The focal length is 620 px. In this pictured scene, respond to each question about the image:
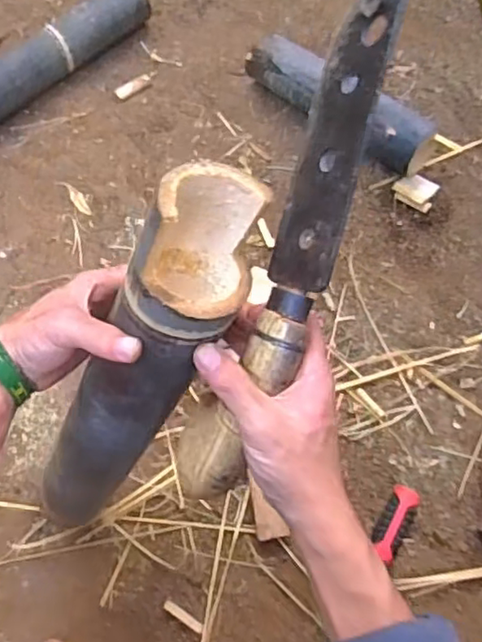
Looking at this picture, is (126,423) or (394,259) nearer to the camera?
(126,423)

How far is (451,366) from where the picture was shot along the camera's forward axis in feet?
2.671

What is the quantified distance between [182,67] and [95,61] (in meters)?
0.151

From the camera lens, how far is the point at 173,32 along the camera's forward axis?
3.472 feet

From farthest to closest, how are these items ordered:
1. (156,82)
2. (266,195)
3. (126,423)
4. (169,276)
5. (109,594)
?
(156,82)
(109,594)
(126,423)
(169,276)
(266,195)

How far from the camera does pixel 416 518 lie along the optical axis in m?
0.750

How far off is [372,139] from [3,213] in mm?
570

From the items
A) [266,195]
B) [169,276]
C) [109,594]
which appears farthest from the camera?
[109,594]

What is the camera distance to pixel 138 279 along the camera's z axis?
37.4 centimetres

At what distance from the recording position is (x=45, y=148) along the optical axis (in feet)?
3.149

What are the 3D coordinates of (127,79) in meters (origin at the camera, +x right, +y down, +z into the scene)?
(-0.195, -0.415, 1.012)

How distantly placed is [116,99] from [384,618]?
873mm

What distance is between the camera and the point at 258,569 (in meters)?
0.745

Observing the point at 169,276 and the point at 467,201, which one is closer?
the point at 169,276

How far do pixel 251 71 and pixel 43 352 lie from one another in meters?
0.729

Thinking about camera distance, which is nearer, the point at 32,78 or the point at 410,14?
the point at 32,78

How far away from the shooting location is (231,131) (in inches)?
38.92

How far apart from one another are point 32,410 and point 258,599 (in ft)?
1.192

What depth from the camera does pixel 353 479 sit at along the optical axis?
0.783 m

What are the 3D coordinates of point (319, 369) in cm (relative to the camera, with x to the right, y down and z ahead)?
(5.0, 3.1, 41.4)

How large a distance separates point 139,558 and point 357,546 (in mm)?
430

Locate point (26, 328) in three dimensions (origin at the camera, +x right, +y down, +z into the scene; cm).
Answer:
(-15.1, 0.5, 42.3)

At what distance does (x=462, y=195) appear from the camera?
0.934 m
